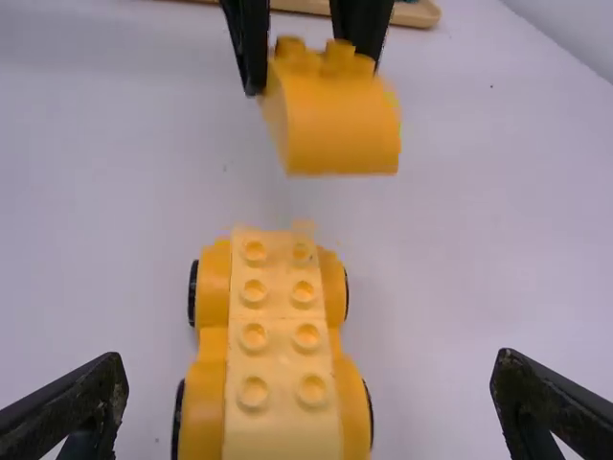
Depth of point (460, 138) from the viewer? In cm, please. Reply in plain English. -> Point (460, 138) sits about 28.5 centimeters away.
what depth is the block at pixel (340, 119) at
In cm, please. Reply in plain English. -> About 9.6 centimeters from the camera.
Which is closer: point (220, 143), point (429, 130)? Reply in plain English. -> Point (220, 143) is closer.
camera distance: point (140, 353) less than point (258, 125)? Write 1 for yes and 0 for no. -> 1
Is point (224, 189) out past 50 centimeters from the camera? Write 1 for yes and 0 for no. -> 0
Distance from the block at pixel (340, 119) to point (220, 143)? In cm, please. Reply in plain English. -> It's about 15.5 centimeters.
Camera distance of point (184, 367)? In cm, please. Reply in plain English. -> Point (184, 367) sits about 14.4 centimeters away.
